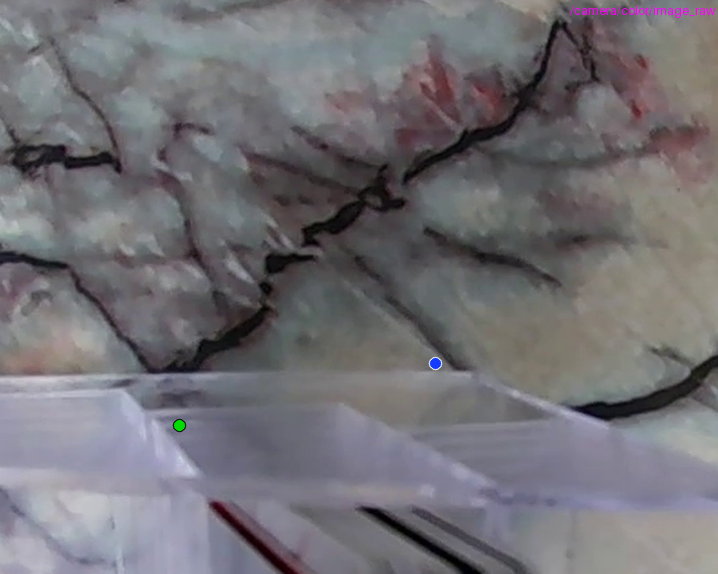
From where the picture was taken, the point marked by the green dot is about 13.5 cm away.
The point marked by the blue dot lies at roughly 15.1 cm from the camera.
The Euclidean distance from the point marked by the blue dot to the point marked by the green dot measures 4.3 cm.
